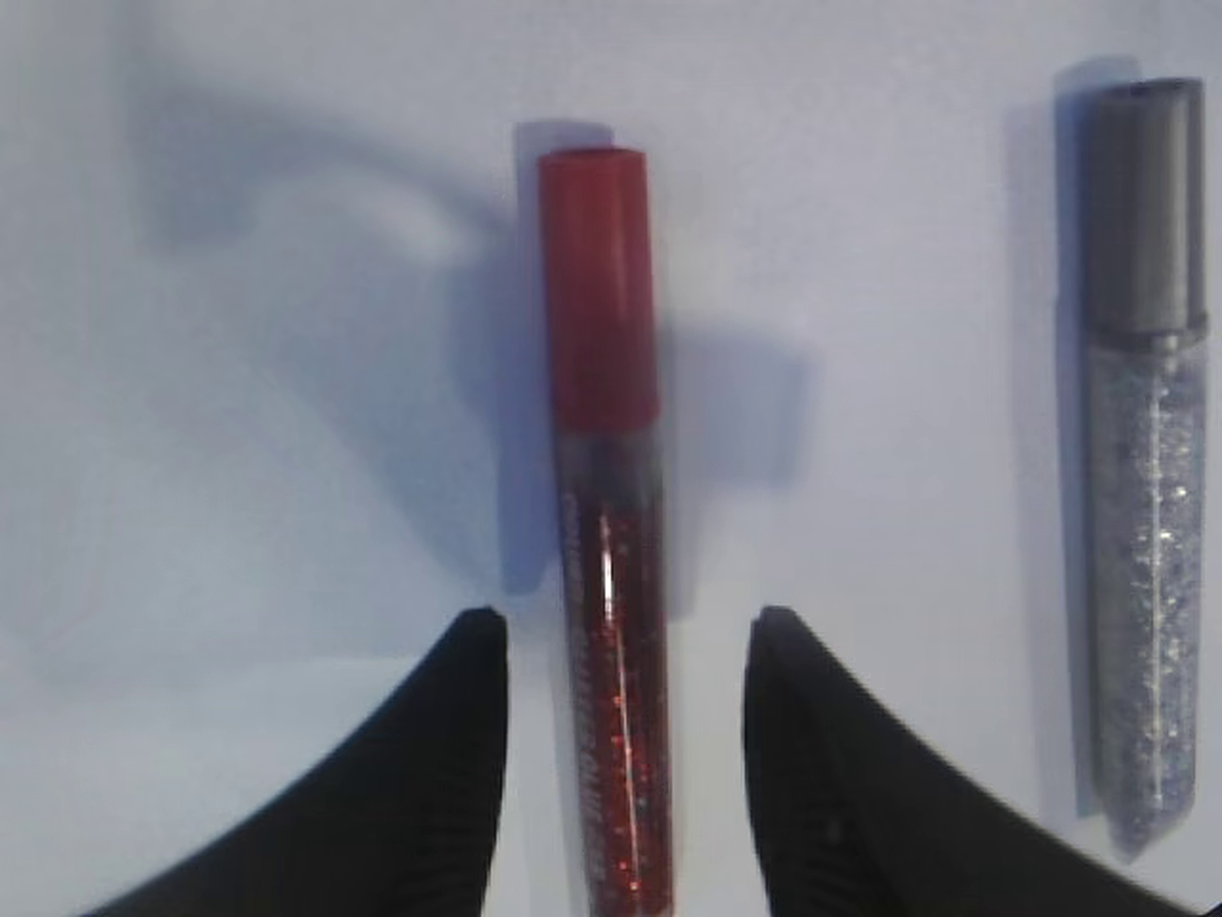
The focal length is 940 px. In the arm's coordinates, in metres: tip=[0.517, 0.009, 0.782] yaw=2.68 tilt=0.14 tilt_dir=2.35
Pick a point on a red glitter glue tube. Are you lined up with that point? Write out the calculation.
Red glitter glue tube: at (611, 574)
Where the gripper would land: (623, 650)
Offset right in the picture ~ -0.001 m
Offset up in the picture ~ 0.012 m
Picture right, in the arm's axes = (cos(yaw), sin(yaw)) = (cos(2.68), sin(2.68)) = (-0.895, 0.445)
Picture up, in the arm's axes = (-sin(yaw), cos(yaw)) = (-0.445, -0.895)
Move = offset right * picture right + offset up * picture up = -0.001 * (-0.895, 0.445) + 0.012 * (-0.445, -0.895) = (-0.004, -0.011) m
New position = tip + move = (0.517, 0.009) + (-0.004, -0.011) = (0.513, -0.002) m
Distance to move = sqrt((-0.004)**2 + (-0.011)**2) = 0.012 m
Lined up (within 0.02 m)? 0.012 < 0.02, so yes
